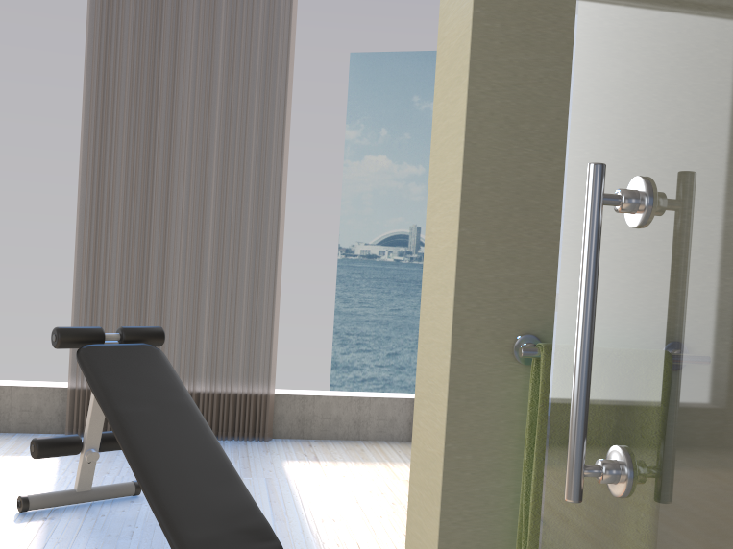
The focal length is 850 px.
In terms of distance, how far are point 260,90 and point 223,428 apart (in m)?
1.92

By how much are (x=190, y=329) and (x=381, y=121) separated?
104 ft

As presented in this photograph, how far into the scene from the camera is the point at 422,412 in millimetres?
1365

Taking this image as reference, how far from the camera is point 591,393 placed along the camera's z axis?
82 cm

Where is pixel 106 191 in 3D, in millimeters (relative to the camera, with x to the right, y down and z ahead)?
(-1424, -454, 4702)

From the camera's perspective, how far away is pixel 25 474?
3.89 m

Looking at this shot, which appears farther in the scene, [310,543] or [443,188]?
[310,543]

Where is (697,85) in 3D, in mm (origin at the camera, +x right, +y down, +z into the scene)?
(261, -148, 668)

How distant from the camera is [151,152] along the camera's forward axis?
4.73 meters

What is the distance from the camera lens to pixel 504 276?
1.24 metres

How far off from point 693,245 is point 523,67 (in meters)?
0.64

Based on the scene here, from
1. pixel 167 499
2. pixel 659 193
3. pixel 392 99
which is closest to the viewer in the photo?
pixel 659 193

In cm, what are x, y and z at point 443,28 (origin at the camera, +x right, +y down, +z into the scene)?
(12, -40, 138)

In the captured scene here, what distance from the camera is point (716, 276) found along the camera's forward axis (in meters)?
0.63

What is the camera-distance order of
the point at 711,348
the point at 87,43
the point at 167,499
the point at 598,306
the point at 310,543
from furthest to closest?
the point at 87,43 → the point at 310,543 → the point at 167,499 → the point at 598,306 → the point at 711,348

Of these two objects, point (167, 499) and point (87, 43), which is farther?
point (87, 43)

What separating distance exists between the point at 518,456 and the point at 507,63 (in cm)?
57

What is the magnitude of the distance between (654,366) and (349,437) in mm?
4422

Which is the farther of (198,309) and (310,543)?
(198,309)

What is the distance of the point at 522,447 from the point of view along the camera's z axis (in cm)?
125

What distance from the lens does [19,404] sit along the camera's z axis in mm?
4708

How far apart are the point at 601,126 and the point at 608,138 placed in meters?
0.02

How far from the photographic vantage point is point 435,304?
4.33 ft
